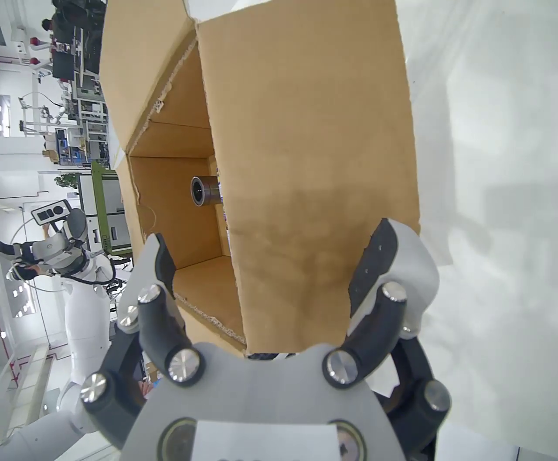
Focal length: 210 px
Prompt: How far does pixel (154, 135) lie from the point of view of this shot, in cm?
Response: Depth: 28.6 cm.

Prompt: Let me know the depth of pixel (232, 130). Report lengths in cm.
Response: The depth is 12.9 cm.

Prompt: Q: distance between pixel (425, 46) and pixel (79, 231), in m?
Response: Approximately 0.543 m.

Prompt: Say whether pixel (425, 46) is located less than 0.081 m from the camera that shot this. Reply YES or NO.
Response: NO.

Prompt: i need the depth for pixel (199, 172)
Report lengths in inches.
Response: I'd estimate 17.1 in.

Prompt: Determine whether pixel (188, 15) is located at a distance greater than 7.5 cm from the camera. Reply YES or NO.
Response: YES.

